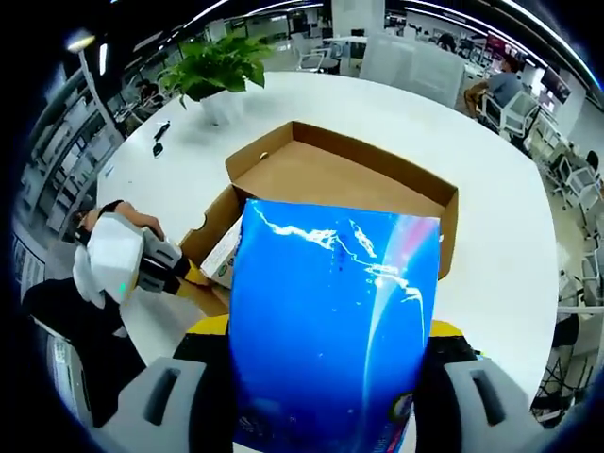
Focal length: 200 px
Seen from the camera, the spot at x=457, y=238 lies at a depth of 11.8 inches.
The distance between the lens and the spot at x=221, y=271 is 9.7 inches.
The nearer to the camera, of the spot at x=275, y=115 and the spot at x=243, y=268, is the spot at x=243, y=268.
Of the spot at x=228, y=266 and the spot at x=251, y=84, the more remote from the camera is the spot at x=251, y=84.
As far as I can tell, the spot at x=369, y=75 is 27.6 inches from the camera.
